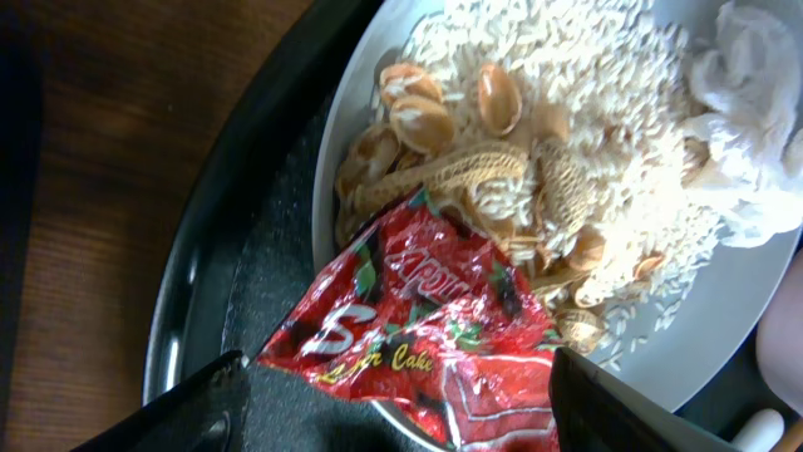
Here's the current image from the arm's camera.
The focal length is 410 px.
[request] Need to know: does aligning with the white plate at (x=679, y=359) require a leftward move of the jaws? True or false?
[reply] False
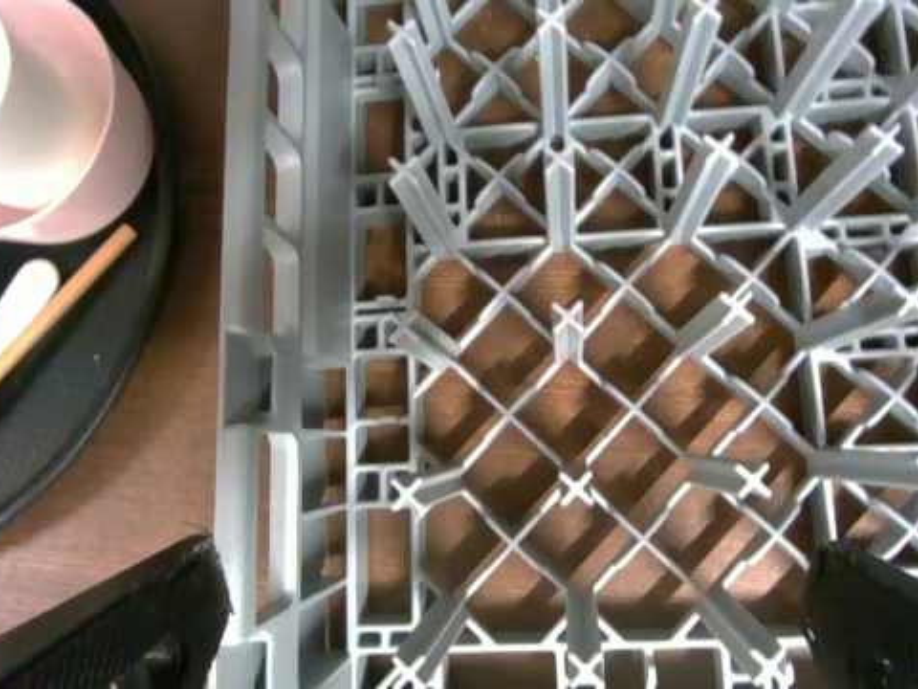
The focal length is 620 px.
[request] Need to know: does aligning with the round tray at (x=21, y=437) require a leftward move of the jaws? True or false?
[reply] True
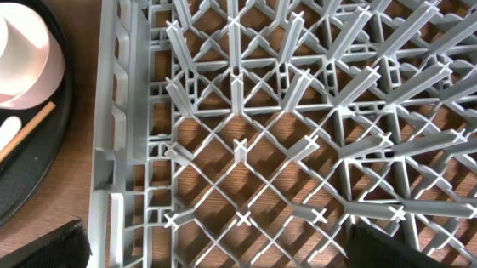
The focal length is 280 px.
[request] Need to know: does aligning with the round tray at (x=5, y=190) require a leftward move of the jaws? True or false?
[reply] True
